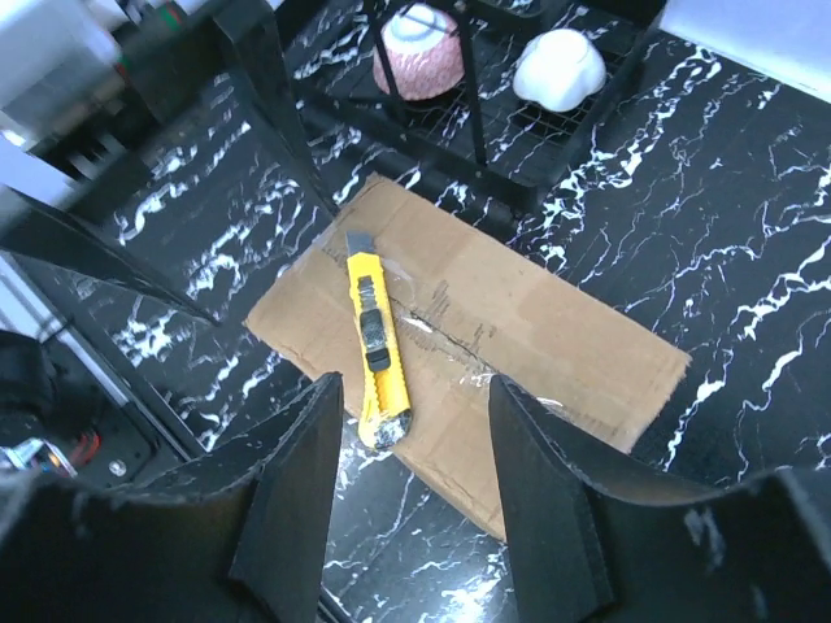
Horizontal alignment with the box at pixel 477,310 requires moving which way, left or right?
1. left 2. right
2. right
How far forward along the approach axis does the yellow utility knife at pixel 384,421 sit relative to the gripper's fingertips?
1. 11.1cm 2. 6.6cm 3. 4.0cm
2. 6.6cm
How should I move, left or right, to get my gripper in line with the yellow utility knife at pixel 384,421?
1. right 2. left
2. left
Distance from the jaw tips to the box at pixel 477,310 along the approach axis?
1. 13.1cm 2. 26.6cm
1. 13.1cm
